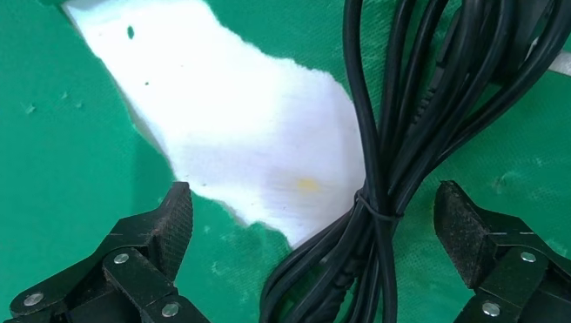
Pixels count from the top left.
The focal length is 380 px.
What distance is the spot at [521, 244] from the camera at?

10.9 centimetres.

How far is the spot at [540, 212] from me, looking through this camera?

15.6 centimetres.

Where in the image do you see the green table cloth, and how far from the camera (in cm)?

[7, 178], 21.3 centimetres

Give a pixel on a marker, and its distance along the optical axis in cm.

I'd need a view that shows the marker, and this one doesn't.

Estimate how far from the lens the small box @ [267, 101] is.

This image doesn't seem to have a small box in it.

